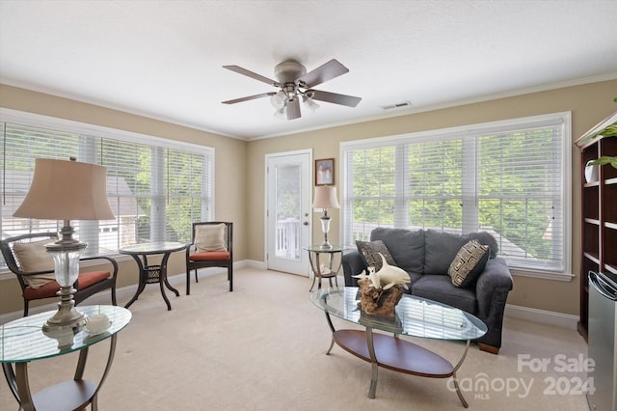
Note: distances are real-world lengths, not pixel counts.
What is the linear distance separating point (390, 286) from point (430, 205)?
7.27 ft

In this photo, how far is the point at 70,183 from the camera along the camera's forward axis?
4.97ft

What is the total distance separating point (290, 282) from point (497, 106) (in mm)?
3644

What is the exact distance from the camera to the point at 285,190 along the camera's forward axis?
17.5 ft

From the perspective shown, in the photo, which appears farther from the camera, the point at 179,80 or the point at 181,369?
the point at 179,80

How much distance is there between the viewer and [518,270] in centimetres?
329

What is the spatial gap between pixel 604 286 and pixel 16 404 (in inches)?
141

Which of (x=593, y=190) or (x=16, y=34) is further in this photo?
(x=593, y=190)

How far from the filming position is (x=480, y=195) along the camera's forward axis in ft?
11.6

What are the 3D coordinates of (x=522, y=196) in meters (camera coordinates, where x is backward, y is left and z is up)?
(-3.29, -2.37, 0.10)

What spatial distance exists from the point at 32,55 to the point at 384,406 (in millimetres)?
3879

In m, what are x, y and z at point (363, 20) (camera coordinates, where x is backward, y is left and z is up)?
(-2.05, -0.38, 1.28)

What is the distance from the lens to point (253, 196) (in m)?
5.77

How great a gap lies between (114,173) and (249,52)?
106 inches

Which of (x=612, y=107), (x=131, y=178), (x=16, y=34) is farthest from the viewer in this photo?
(x=131, y=178)

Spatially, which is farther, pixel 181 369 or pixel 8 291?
pixel 8 291

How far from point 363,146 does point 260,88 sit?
1838 millimetres

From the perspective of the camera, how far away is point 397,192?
4.12 meters

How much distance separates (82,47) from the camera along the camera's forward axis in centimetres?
242

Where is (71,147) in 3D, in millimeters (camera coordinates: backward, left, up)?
(-3561, 2840, 700)

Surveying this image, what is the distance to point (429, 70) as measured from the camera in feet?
9.29

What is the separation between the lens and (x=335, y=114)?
4.24 metres

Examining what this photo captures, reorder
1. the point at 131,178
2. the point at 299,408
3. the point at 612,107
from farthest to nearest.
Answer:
the point at 131,178 > the point at 612,107 > the point at 299,408
